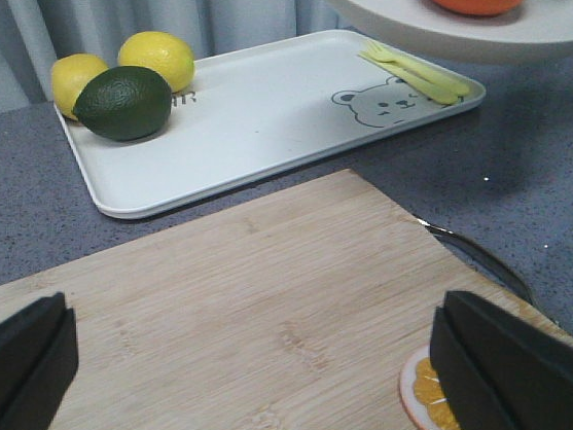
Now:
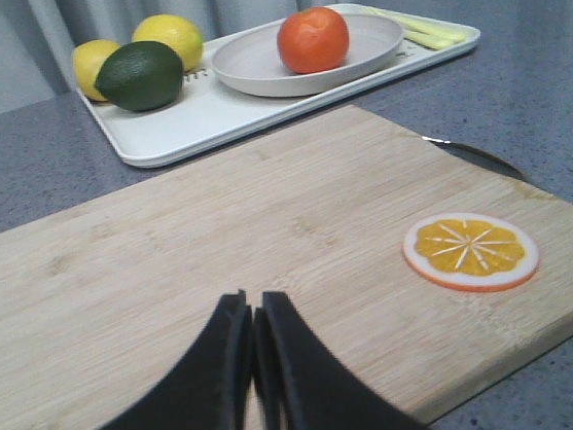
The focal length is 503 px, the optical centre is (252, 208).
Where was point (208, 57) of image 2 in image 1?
[199, 76]
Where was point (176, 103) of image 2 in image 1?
[161, 133]
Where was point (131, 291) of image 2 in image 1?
[94, 409]
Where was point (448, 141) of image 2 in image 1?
[447, 228]
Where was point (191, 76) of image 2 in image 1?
[179, 100]
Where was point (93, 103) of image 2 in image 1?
[69, 123]
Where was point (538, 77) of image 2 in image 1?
[544, 154]
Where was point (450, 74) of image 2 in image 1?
[452, 135]
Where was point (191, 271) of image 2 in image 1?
[164, 387]
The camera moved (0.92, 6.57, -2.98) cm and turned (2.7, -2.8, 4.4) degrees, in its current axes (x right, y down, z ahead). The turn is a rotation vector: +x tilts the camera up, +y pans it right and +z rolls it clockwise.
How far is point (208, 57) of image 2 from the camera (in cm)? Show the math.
Match in image 1: (199, 76)
Lens distortion: small
Corrected for the turn = (199, 76) rotated by (-2.7, 2.8, -4.4) degrees = (215, 105)
Disparity in y = 105 − 57 = 48 px
Pixels from centre = 105 − 208 = -103 px
Depth = (focal length × move down − pixels from centre × move ahead) / disparity = (503 × 6.57 − (-103) × (-2.98)) / 48 = (3304.71 − 306.94) / 48 = 2997.77 / 48 = 62.5 cm
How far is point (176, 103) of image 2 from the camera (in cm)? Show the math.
Match in image 1: (161, 133)
Lens distortion: small
Corrected for the turn = (161, 133) rotated by (-2.7, 2.8, -4.4) degrees = (182, 164)
Disparity in y = 164 − 103 = 61 px
Pixels from centre = 164 − 208 = -44 px
Depth = (focal length × move down − pixels from centre × move ahead) / disparity = (503 × 6.57 − (-44) × (-2.98)) / 61 = (3304.71 − 131.12) / 61 = 3173.59 / 61 = 52.0 cm
